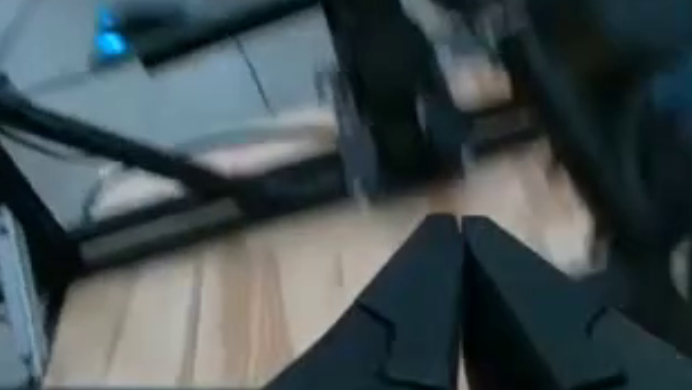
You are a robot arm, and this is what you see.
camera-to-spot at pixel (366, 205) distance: 698 millimeters
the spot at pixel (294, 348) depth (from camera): 608 millimeters
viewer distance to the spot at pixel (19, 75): 3150 millimeters
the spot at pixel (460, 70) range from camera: 818 millimeters
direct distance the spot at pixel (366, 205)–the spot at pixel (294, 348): 157 millimeters
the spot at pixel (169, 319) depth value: 676 millimeters
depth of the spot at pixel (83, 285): 747 millimeters
